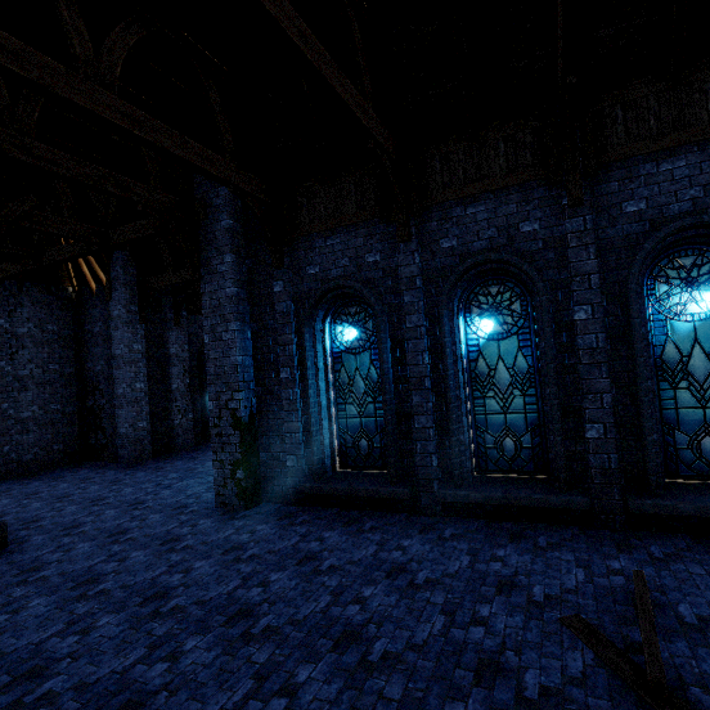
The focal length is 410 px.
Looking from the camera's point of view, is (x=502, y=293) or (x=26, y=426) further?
(x=26, y=426)

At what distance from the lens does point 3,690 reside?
14.4ft

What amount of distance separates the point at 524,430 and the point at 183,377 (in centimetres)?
1491

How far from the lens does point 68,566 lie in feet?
23.7

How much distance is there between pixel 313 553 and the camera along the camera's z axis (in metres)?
6.74

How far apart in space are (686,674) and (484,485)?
3.84 meters

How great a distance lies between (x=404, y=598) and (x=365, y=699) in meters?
1.57

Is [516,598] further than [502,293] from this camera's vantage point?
No

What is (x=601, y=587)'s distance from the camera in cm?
497

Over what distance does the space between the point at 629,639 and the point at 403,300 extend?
5849 millimetres

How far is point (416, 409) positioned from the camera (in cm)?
790

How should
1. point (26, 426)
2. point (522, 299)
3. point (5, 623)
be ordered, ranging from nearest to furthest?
point (5, 623)
point (522, 299)
point (26, 426)

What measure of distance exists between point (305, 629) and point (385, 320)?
17.0 feet

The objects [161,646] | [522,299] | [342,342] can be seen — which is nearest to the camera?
[161,646]

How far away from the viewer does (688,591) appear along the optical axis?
4.71 meters

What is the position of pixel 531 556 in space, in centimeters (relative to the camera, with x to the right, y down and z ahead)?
(258, 292, 591)

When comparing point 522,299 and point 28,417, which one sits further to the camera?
point 28,417

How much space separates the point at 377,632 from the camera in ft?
15.1

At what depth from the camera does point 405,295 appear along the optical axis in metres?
7.96

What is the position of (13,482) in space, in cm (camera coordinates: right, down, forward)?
(-1143, 428, 1449)

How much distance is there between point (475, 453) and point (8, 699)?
6901mm

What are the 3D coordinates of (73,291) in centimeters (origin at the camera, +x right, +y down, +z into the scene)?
(-1154, -265, 1753)

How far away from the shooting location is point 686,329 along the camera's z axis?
6329 millimetres
